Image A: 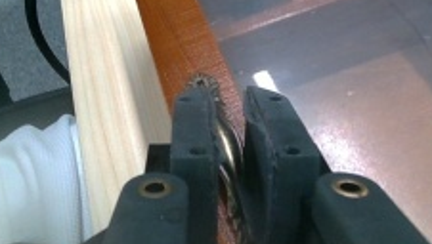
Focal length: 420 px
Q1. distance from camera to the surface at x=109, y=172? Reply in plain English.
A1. The camera is separated from the surface at x=109, y=172 by 20.3 centimeters.

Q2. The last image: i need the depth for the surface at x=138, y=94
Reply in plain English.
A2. The distance from the camera to the surface at x=138, y=94 is 22.6 centimeters.

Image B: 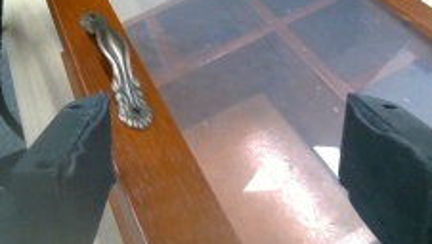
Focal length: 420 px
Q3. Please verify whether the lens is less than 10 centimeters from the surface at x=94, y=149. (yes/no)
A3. Yes.

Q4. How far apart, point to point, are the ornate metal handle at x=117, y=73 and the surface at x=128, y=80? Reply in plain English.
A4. In the real scene, the ornate metal handle at x=117, y=73 and the surface at x=128, y=80 are separated by 0.7 centimeters, point to point.

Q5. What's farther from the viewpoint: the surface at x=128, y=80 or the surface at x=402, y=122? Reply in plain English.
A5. Of the surface at x=128, y=80 and the surface at x=402, y=122, the more remote from the camera is the surface at x=128, y=80.

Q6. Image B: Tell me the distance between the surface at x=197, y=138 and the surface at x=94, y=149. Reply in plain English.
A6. The distance from the surface at x=197, y=138 to the surface at x=94, y=149 is 7.8 centimeters.

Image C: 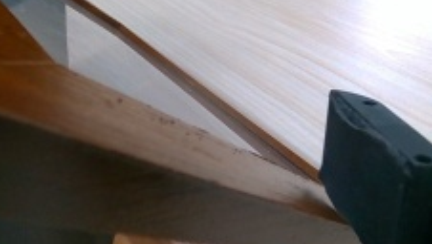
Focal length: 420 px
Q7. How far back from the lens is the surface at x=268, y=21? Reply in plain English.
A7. The z-distance from the camera to the surface at x=268, y=21 is 41.1 centimeters.

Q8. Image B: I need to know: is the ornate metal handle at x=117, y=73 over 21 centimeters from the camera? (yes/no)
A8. No.

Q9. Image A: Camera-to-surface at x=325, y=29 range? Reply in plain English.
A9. The range from the camera to the surface at x=325, y=29 is 18.5 centimeters.

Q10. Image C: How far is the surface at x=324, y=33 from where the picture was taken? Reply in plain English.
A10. The surface at x=324, y=33 has a depth from the camera of 38.3 centimeters.

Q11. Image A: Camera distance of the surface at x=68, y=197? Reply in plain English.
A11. Measured from the camera, the surface at x=68, y=197 is 28.0 centimeters away.

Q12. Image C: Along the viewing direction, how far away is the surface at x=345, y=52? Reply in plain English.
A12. From the lens, the surface at x=345, y=52 is about 36.0 centimeters away.

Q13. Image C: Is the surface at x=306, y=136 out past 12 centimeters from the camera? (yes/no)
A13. Yes.

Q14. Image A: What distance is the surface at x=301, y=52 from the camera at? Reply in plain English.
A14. The surface at x=301, y=52 lies at roughly 17.9 centimeters from the camera.

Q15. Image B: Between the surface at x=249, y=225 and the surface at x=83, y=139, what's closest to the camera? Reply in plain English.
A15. For the surface at x=249, y=225 versus the surface at x=83, y=139, closer to the camera is the surface at x=83, y=139.

